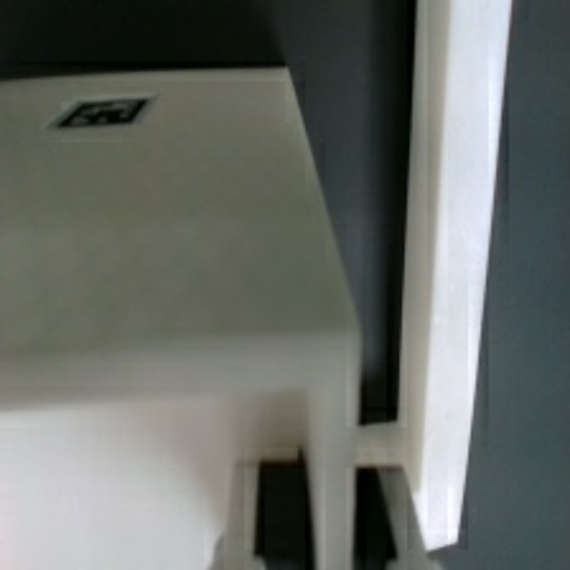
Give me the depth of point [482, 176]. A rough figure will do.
around 14 centimetres
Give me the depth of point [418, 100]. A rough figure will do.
around 16 centimetres
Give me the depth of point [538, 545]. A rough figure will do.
around 23 centimetres
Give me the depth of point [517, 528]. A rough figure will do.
around 22 centimetres
